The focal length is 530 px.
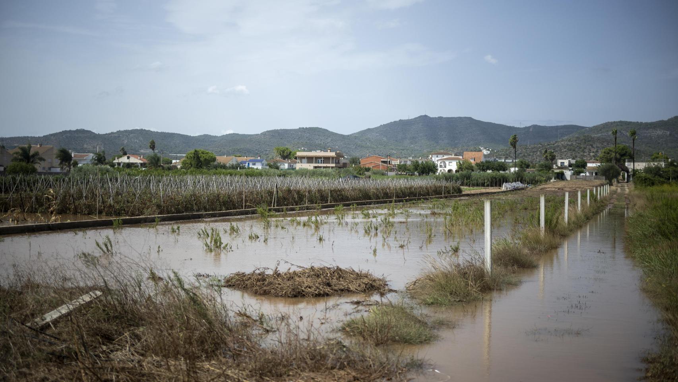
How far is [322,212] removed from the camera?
2870cm

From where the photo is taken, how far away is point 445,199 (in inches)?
1797

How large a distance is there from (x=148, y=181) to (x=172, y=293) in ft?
98.3

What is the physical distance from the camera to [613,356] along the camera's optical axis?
6.14 meters

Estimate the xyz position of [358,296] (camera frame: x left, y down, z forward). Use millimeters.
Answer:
(-318, 1737, 8789)

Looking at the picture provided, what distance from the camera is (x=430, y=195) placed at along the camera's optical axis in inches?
1901

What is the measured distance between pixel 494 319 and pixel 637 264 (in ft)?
23.4

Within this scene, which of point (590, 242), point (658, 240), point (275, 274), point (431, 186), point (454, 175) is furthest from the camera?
point (454, 175)

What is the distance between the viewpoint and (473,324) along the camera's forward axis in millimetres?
7387

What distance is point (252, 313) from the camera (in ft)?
24.4

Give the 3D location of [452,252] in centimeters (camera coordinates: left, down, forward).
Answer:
(-289, 156, 1352)

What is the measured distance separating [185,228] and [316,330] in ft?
45.6

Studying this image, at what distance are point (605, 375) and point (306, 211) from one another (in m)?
23.8

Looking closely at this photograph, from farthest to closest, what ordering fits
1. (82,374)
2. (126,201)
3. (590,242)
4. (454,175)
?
(454,175), (126,201), (590,242), (82,374)

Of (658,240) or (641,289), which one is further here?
(658,240)

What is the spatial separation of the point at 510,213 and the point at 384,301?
23.3 m

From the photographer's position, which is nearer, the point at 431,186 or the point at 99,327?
the point at 99,327

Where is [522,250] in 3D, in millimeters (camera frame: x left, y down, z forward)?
(-4212, 1367, 12242)

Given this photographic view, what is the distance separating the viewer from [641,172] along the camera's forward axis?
7662 centimetres

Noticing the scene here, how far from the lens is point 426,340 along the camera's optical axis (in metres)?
6.48

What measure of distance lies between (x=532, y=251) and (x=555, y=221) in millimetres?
4871

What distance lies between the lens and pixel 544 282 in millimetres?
10367

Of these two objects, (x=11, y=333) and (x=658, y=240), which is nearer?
(x=11, y=333)
